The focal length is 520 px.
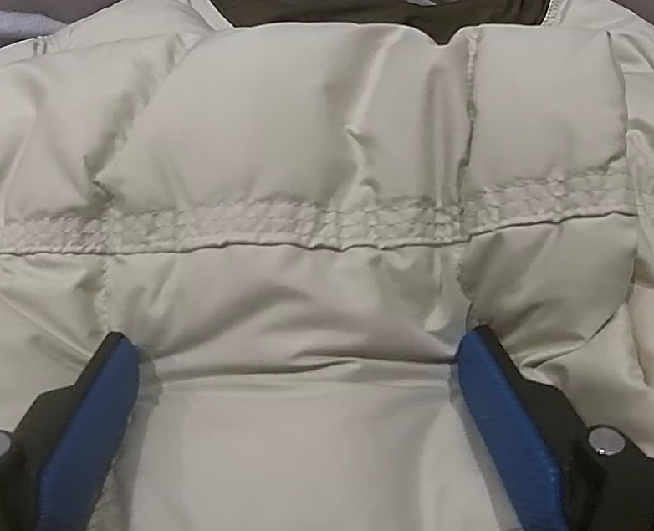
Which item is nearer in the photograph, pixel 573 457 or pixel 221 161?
pixel 573 457

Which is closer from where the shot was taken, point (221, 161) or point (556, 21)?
point (221, 161)

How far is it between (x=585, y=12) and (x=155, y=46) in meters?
0.219

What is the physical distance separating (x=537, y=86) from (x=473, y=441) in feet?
0.266

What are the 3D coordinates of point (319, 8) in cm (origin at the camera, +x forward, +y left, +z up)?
(23.7, 0.3, 12.9)

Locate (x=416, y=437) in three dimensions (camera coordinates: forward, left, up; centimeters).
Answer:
(10.1, -1.8, -3.6)

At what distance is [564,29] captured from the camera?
0.379ft

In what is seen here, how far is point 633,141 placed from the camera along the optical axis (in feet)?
0.475

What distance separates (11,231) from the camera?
12.2cm

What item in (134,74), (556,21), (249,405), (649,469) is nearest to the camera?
(649,469)

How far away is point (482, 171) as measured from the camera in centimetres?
11.2

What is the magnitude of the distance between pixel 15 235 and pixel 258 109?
75 mm

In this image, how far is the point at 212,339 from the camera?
11.5 centimetres

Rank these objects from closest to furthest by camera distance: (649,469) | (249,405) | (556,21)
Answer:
(649,469), (249,405), (556,21)

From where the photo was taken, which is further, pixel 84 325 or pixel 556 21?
pixel 556 21

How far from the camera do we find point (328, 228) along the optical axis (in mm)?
117

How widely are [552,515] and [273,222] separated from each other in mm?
84

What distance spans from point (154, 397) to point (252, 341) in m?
0.026

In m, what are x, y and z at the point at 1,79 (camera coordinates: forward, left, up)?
(0.142, 0.112, 0.062)

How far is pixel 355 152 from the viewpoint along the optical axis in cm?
12.0

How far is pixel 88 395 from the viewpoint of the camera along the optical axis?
0.091 m

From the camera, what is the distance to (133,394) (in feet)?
0.353
